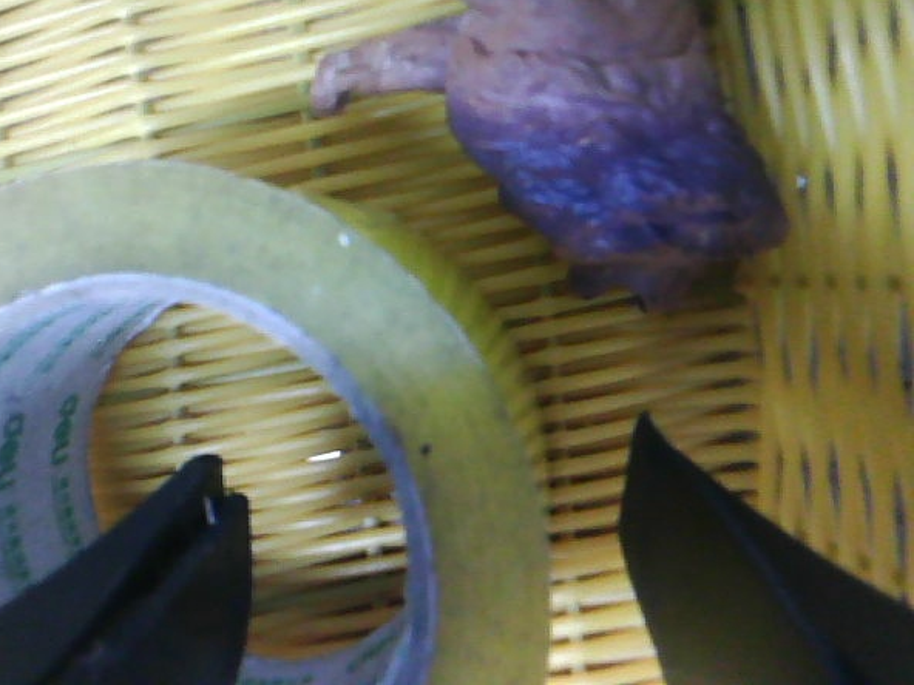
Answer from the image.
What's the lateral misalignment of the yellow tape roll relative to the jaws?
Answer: 51 mm left
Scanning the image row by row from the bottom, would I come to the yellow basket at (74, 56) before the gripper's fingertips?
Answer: No
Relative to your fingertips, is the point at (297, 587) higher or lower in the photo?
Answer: Lower
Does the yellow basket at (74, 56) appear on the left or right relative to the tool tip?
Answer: Left
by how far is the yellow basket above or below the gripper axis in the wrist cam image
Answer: 62 mm up
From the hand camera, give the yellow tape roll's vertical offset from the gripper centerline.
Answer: 38 mm up
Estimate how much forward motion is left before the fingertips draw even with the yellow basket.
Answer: Around 59 mm
